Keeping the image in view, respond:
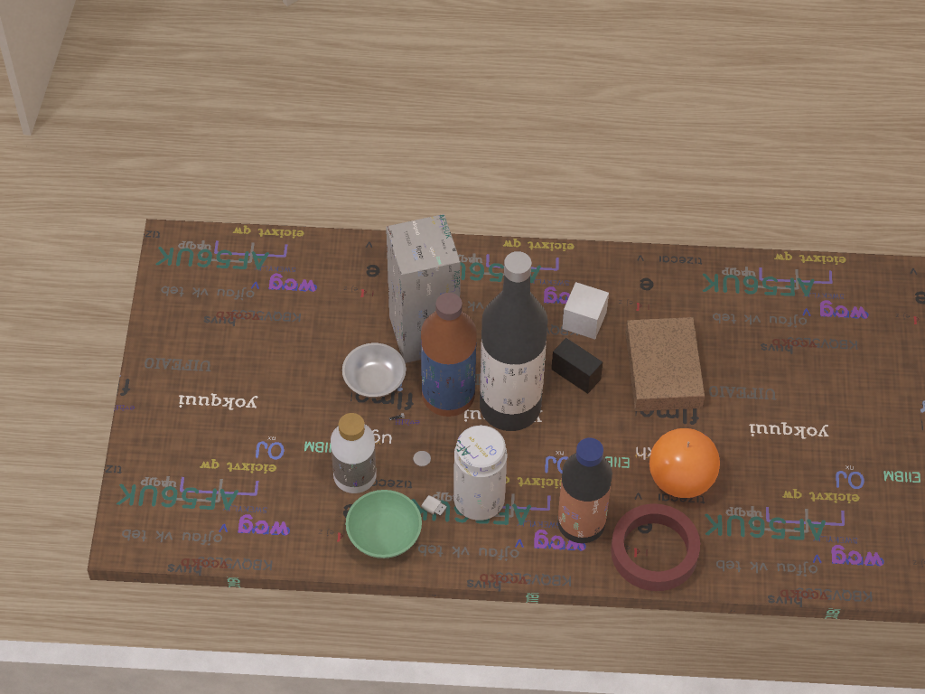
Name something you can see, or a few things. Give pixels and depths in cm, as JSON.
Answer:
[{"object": "block", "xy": [576, 365], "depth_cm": 256.7}, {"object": "plug", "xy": [434, 506], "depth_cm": 249.7}]

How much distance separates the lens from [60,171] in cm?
366.8

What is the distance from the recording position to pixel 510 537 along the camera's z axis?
8.152 ft

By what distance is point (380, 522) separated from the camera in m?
2.49

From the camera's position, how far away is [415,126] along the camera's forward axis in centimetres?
372.8

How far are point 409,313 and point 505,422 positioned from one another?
0.18 m

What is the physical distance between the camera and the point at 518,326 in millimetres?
2393

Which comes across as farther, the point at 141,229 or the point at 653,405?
the point at 141,229

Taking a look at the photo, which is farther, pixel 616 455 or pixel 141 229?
pixel 141 229

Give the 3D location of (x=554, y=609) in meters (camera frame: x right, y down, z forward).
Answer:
(0.140, 0.401, 3.215)

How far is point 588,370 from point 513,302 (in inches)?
9.02

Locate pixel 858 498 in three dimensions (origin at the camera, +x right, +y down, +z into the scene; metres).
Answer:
(0.474, 0.181, 2.517)

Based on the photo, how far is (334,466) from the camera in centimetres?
248.7

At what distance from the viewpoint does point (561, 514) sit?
8.061 ft

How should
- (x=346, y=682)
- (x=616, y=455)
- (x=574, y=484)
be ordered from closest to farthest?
(x=346, y=682), (x=574, y=484), (x=616, y=455)

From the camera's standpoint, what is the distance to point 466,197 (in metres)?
3.64

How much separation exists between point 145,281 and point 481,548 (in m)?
0.57

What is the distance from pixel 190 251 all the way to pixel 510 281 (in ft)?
1.79
